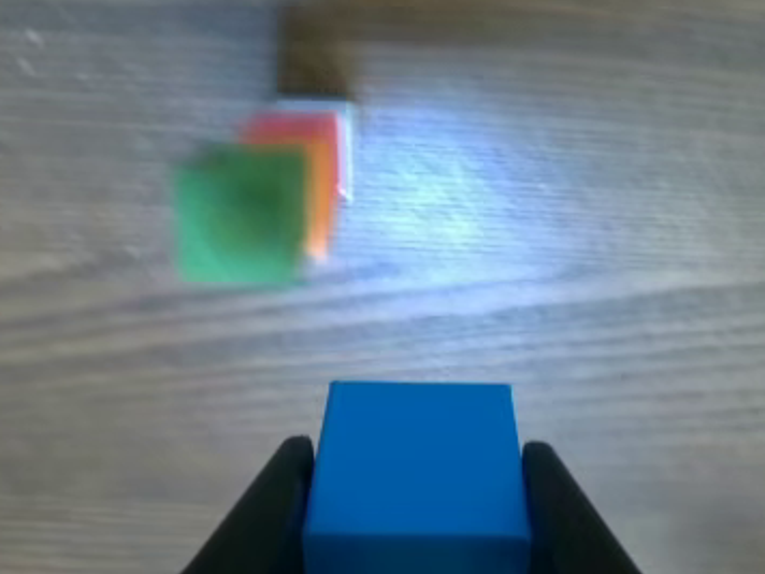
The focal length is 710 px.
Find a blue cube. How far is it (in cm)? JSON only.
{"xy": [417, 521], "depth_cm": 7.8}
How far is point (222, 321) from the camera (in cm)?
27.6
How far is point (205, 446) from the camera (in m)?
0.300
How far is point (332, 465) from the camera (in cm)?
8.5
